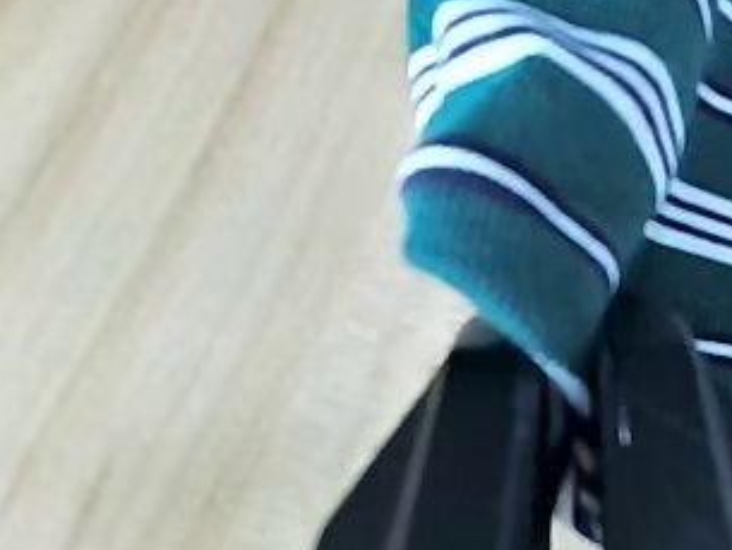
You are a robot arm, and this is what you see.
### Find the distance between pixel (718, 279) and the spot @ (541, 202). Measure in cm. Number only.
4.5

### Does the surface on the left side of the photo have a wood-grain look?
Yes, it has a pale wood-grain look.

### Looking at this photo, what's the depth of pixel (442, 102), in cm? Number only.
8.5

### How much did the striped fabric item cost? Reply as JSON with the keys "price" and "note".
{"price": null, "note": "The price can't be told from the photo."}

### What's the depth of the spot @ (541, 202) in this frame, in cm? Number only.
7.4

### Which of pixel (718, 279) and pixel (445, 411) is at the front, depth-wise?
pixel (445, 411)

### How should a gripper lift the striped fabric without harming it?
Pinch a fold of it gently but firmly and lift slowly so it doesn't snag or stretch.

